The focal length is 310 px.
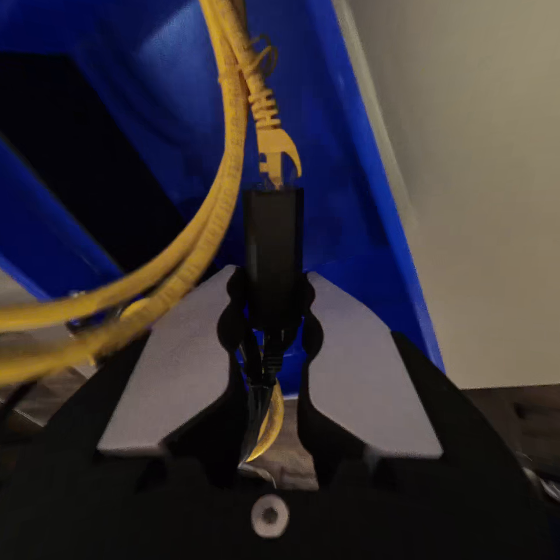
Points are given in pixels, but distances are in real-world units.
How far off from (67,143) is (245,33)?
0.126m

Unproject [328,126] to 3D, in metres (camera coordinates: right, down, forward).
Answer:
(0.027, -0.083, 0.179)

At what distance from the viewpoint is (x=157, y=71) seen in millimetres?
180

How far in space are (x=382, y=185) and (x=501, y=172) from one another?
125 millimetres

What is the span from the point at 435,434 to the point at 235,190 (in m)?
0.083

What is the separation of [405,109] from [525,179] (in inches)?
2.97

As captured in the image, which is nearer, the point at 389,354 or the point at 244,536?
the point at 244,536

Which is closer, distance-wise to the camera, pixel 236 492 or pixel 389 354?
pixel 236 492

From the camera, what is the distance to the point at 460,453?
0.061 meters

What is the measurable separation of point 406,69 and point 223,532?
0.191 m

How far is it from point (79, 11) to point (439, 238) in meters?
0.227

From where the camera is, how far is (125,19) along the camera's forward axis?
0.169 m

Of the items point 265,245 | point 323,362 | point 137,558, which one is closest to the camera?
point 137,558

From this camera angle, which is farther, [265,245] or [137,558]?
[265,245]

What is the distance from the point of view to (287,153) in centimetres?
10.9

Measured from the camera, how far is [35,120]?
155 mm

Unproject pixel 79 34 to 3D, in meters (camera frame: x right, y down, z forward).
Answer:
(-0.105, -0.128, 0.172)

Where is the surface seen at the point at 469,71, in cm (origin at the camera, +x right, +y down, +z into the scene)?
(8.7, -9.5, 15.2)

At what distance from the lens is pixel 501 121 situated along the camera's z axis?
0.528 feet

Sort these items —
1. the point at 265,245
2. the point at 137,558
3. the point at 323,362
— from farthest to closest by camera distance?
the point at 265,245 → the point at 323,362 → the point at 137,558

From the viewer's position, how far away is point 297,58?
16.4cm

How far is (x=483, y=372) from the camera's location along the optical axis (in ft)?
0.878

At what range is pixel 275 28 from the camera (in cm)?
15.8
